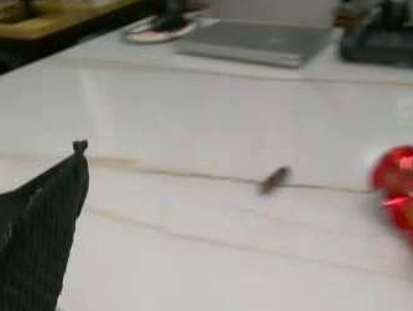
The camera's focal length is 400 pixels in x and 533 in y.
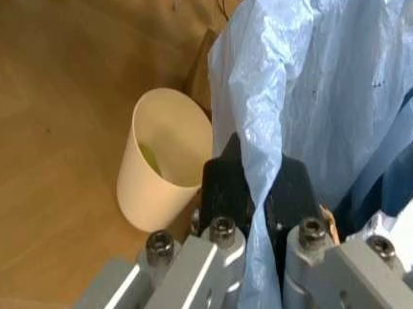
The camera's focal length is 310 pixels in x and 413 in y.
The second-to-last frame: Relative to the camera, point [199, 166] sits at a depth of 50.4 cm.
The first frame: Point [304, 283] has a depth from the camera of 33.1 cm.
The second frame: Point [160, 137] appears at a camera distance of 88.2 cm.
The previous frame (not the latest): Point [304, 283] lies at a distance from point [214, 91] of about 40.8 cm.
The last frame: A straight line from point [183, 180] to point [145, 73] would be 38.2 cm long.
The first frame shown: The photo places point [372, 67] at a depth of 69.7 cm.
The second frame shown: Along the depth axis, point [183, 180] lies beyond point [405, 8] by 78.5 cm.
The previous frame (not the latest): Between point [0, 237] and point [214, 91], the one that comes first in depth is point [0, 237].
